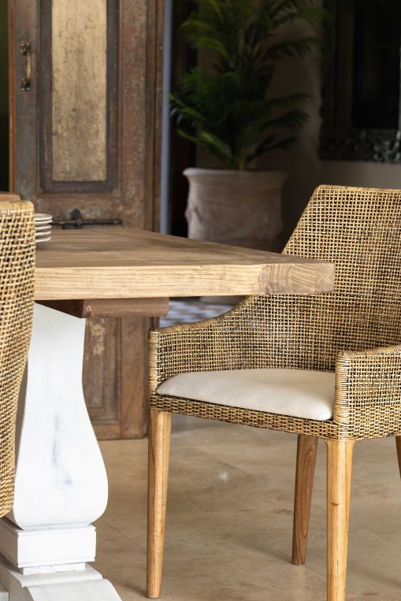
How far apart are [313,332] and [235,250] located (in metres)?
0.62

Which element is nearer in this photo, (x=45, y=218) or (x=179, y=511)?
(x=45, y=218)

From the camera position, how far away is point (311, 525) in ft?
10.8

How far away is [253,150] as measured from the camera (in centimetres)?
902

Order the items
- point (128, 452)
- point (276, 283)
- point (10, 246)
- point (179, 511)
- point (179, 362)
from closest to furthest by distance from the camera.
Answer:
point (10, 246) < point (276, 283) < point (179, 362) < point (179, 511) < point (128, 452)

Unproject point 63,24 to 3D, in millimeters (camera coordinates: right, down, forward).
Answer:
(-441, -887, 4085)

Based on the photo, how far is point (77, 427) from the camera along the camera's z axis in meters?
2.49

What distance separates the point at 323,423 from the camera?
2425 mm

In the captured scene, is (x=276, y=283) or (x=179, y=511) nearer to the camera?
(x=276, y=283)

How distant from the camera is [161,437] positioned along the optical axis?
8.73ft

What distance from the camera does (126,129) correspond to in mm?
4178

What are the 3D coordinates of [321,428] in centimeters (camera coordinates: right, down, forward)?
(23, 25, 243)

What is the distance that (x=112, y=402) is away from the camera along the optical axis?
4.27m

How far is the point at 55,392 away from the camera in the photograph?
2.49 meters

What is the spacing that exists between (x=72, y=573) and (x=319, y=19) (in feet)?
19.3

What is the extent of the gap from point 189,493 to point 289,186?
5.38m

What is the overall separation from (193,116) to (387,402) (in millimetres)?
5585

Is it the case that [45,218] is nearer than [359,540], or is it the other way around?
[45,218]

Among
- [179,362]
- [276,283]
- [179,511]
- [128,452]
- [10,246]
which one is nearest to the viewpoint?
[10,246]

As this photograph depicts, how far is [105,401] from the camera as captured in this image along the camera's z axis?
14.0 feet

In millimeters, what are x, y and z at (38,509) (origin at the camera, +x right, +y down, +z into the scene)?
(-317, 407, 2455)

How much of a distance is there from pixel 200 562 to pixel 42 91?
1801 millimetres

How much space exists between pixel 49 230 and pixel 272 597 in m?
0.94
